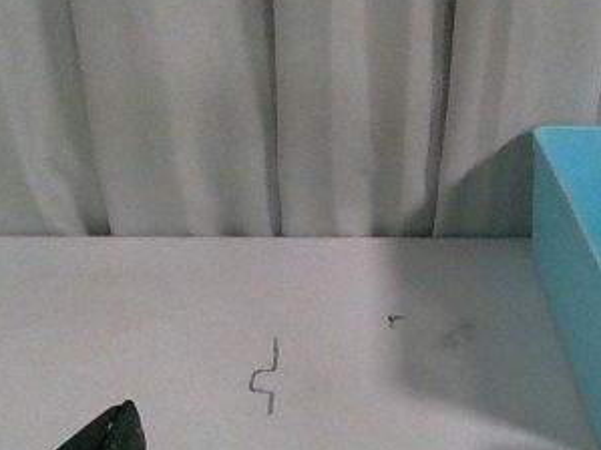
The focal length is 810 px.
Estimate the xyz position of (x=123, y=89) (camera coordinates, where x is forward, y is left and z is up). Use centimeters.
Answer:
(56.6, 12.0, 9.3)

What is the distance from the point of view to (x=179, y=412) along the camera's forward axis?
475 millimetres

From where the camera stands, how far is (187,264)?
60.9 cm

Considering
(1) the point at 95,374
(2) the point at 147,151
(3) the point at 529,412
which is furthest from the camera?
(2) the point at 147,151

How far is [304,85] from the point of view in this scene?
556mm

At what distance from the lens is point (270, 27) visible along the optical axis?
54.5 centimetres

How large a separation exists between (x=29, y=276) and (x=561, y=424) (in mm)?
388

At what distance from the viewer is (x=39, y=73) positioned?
0.574m

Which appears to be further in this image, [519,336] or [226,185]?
[226,185]

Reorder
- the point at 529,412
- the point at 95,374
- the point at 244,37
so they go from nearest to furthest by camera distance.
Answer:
the point at 529,412
the point at 95,374
the point at 244,37

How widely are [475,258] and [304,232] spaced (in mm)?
135

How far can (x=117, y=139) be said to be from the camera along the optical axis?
59.0 cm

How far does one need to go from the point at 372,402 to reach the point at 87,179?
289 mm

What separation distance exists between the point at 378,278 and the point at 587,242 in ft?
0.611

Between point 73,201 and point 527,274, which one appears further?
point 73,201

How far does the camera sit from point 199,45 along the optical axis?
0.548 meters

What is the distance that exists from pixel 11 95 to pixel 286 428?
0.301 meters

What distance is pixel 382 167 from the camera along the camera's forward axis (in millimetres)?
596

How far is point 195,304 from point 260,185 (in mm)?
107

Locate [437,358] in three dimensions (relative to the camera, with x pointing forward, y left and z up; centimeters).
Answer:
(50.4, -8.7, -8.5)

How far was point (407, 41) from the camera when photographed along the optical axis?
53.9cm

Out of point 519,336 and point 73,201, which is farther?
point 73,201

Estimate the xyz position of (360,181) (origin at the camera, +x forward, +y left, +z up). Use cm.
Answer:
(60.5, -4.6, 3.2)
